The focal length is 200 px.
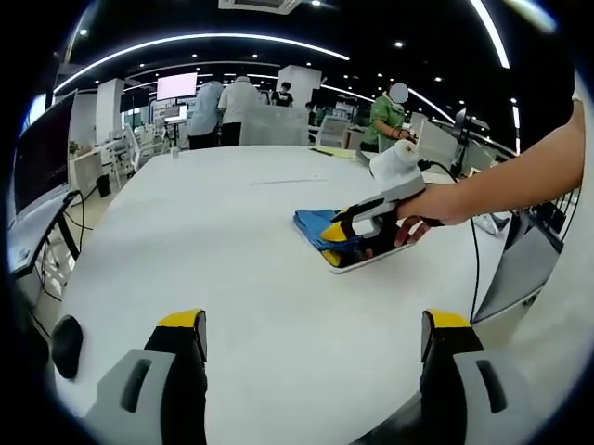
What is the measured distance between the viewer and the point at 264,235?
35.1 centimetres

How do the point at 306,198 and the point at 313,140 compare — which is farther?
the point at 313,140

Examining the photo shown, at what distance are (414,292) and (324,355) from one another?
0.18 metres

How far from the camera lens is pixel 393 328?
8.52 inches

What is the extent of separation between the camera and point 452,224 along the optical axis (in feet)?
0.76

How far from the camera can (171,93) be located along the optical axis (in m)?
1.85

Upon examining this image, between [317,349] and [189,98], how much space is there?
3.40 m

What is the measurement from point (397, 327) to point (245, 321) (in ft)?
0.64

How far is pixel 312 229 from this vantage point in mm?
355

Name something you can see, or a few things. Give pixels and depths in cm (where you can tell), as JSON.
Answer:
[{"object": "mirror", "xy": [365, 258]}, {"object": "wide white table", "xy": [213, 249], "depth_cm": 29.9}, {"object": "cleaning cloth", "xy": [320, 227], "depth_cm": 36.0}]

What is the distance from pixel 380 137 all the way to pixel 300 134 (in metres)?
0.79

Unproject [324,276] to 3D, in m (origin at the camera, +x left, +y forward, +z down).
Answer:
(-0.024, 0.286, 0.075)

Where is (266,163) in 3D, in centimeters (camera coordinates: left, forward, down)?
(16.5, 74.2, -24.9)

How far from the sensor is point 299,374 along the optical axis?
16.0cm

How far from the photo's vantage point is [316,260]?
316 millimetres

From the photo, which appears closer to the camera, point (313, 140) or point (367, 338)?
point (367, 338)

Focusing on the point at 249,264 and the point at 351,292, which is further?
the point at 249,264

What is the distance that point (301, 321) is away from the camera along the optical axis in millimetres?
217
